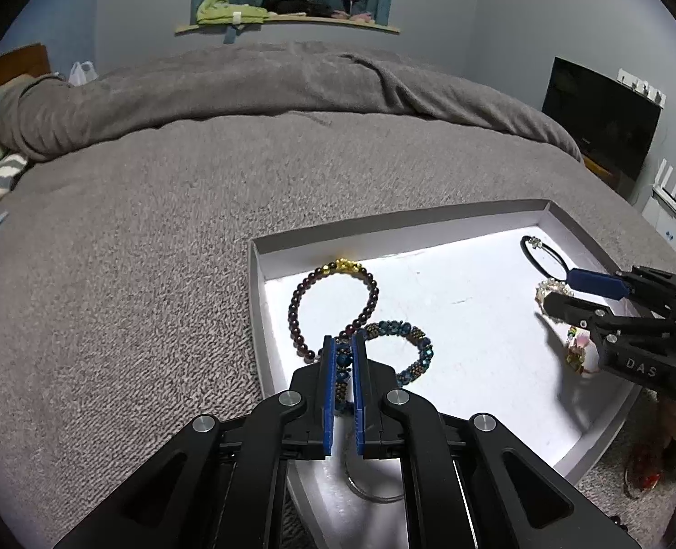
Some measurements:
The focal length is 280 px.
Please tell me the depth of the white tray at pixel [437, 216] as seen from the camera. I need it in cm. -> 19.4
Please compute the straight-line distance between pixel [380, 118] and the white tray at pixel [437, 216]. I need it in cm. -> 37.3
camera to pixel [380, 118] distance pls
I need it in cm. -> 46.9
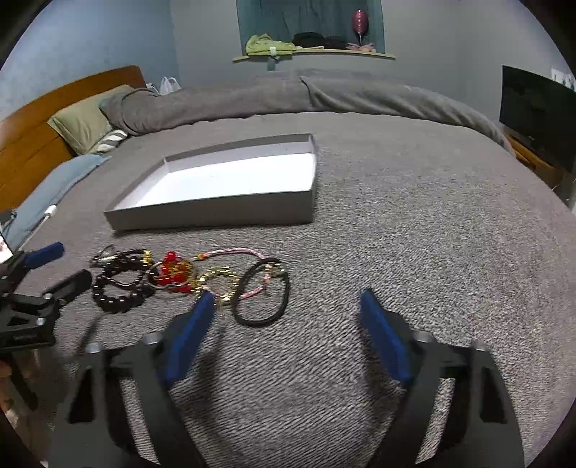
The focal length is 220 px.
Please tell me the depth of the gold clip at pixel [216, 280] as seen from the camera. I need it in cm. -> 17.2
Please compute the straight-line distance between the gold clip at pixel [216, 280] and pixel [274, 265]. I need it in cm. -> 5.0
camera to the empty grey tray at pixel [216, 216] distance pls
I need it in cm. -> 21.9
